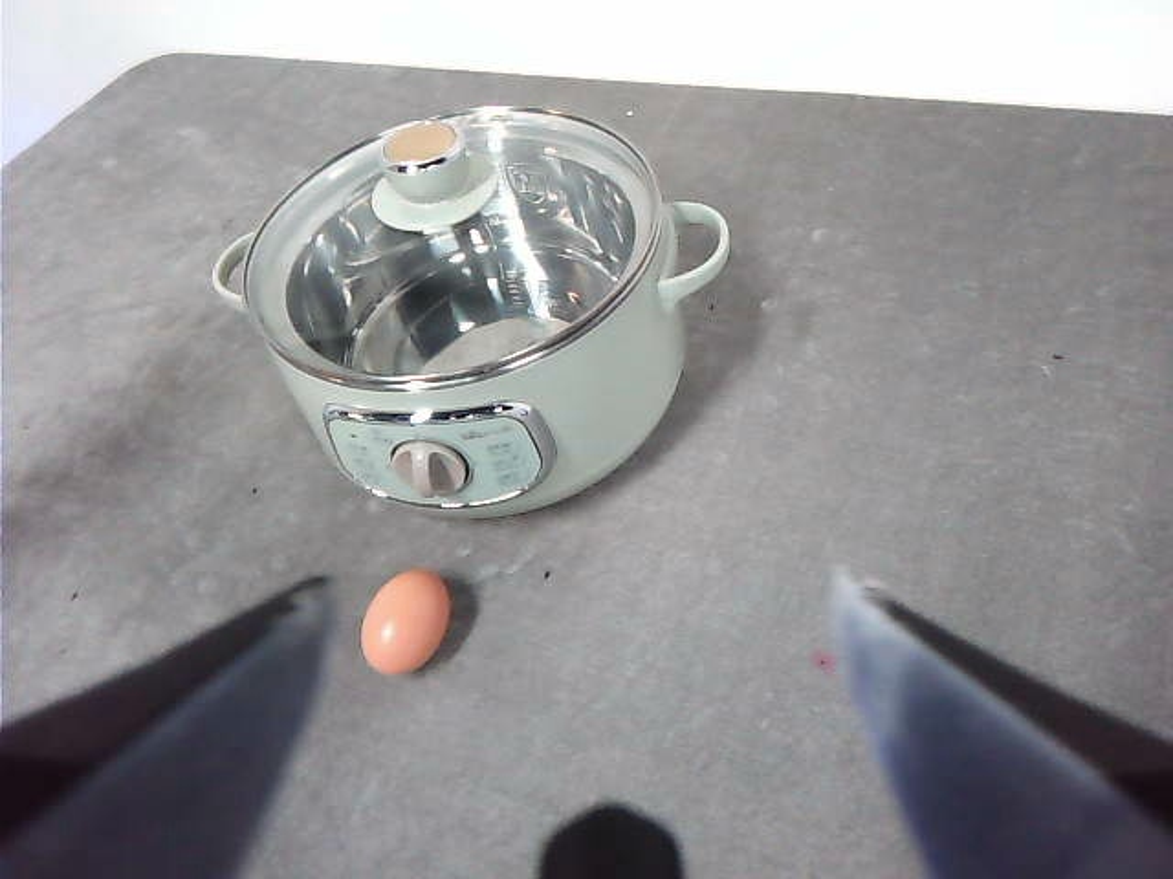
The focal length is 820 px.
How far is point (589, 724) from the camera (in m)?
0.417
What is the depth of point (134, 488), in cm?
56.1
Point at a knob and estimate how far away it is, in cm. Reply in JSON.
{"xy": [433, 467], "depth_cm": 41.8}
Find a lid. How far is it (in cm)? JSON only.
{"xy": [503, 238], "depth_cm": 54.7}
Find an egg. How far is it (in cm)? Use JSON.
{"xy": [405, 623], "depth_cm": 42.8}
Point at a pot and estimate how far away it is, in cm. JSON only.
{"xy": [462, 293], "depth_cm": 57.6}
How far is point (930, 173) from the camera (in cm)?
64.1
